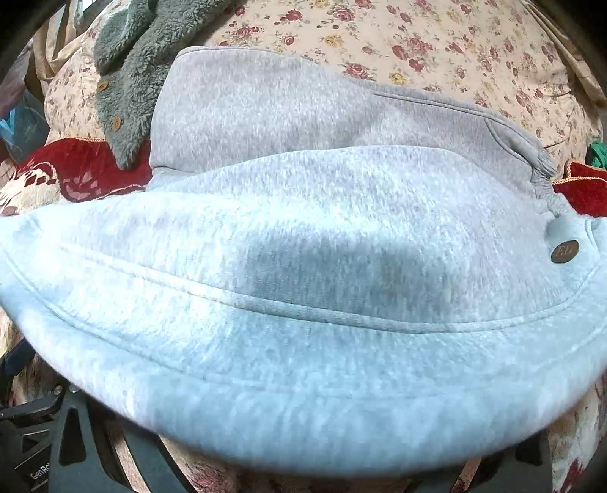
Which has the larger depth value, the spot at (x=379, y=86) or the spot at (x=408, y=223)?
the spot at (x=379, y=86)
How far does the spot at (x=373, y=313) sit from the spot at (x=121, y=225)?
around 0.135 m
how far away is the spot at (x=156, y=313) from the camera in this shot
around 0.082 m
